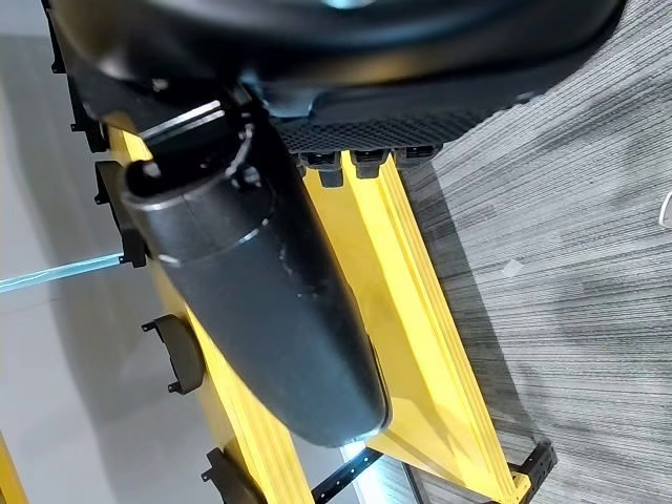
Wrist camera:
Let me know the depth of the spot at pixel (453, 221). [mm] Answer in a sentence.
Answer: The spot at pixel (453, 221) is at a depth of 792 mm.
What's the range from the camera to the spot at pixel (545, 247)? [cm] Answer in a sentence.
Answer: The spot at pixel (545, 247) appears at a camera distance of 64.1 cm.
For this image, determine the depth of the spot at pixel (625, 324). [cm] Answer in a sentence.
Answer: From the lens, the spot at pixel (625, 324) is about 56.7 cm away.
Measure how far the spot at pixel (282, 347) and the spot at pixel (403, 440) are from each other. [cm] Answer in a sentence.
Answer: The direct distance between the spot at pixel (282, 347) and the spot at pixel (403, 440) works out to 85.6 cm.
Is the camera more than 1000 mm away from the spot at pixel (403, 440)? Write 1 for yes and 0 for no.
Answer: 0
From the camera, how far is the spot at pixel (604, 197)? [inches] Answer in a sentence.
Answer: In camera coordinates, the spot at pixel (604, 197) has a depth of 21.6 in.
